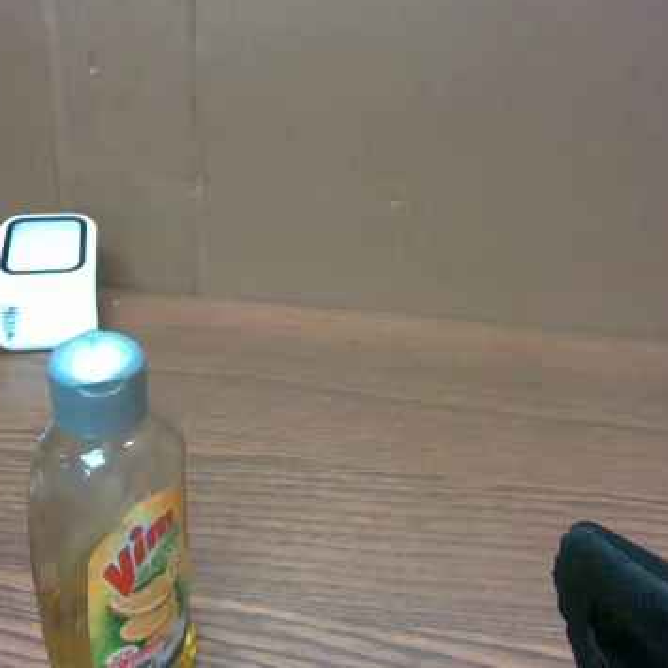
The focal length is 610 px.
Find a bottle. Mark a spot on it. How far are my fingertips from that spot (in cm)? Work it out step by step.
Where the fingertips would meet: pixel (264, 551), depth ≈ 9.5 cm
Bottle: pixel (106, 490), depth ≈ 19.8 cm
Forward = object depth - fingertip depth = 19.8 - 9.5 = 10.3 cm
Right of the fingertips ≈ -5.1 cm
Down from the fingertips ≈ 1.8 cm
Distance = √(forward² + right² + down²) = √(10.3² + (-5.1)² + 1.8²) = 11.6 cm
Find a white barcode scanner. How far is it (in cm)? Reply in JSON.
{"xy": [42, 260], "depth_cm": 53.5}
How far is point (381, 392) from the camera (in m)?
0.489
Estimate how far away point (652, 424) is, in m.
0.457
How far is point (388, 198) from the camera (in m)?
0.580
